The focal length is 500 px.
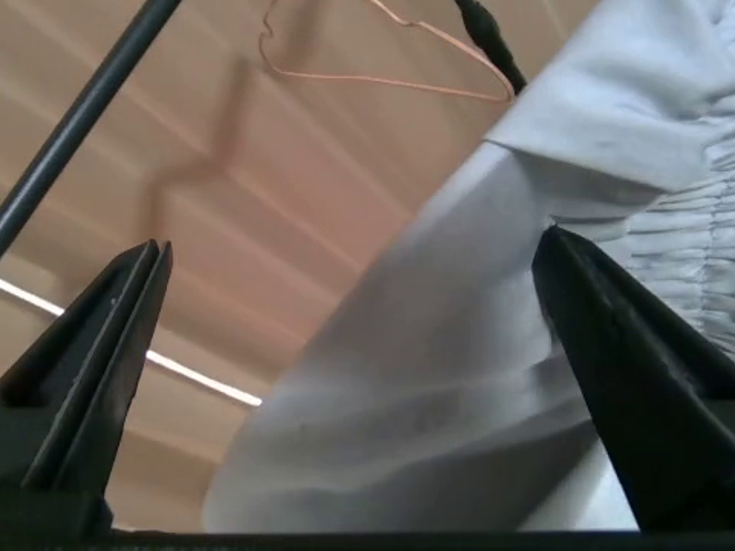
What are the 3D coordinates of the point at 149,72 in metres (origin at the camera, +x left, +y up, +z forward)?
(0.269, 0.251, 0.592)

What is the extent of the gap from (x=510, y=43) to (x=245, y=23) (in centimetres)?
60.9

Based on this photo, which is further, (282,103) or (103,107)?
(282,103)

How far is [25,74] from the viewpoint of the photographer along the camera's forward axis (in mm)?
495

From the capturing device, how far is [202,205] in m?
0.647

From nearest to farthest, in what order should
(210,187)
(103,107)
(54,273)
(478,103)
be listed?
(103,107)
(54,273)
(210,187)
(478,103)

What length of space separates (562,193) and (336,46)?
70.5cm

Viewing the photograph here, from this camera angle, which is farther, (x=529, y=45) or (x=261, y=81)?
(x=529, y=45)

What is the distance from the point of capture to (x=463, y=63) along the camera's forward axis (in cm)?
95.3

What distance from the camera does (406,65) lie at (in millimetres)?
862

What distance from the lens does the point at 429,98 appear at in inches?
36.08

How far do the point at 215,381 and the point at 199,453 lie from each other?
0.508 feet

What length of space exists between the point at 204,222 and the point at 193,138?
0.374 ft

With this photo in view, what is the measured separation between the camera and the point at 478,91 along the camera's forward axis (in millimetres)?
1000

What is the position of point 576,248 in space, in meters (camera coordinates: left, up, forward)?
(-0.057, 0.007, 0.145)

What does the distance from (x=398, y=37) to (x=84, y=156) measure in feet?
1.777

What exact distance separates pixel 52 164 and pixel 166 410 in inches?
17.02

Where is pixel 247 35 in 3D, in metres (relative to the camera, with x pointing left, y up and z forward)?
(0.160, 0.319, 0.652)

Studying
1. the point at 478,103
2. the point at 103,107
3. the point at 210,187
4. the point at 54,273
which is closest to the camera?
the point at 103,107

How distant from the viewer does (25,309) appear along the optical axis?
52.9cm

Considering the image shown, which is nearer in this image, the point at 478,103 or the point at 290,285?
the point at 290,285

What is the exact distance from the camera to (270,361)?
77.8 centimetres

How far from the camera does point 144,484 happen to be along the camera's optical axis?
69.9 centimetres
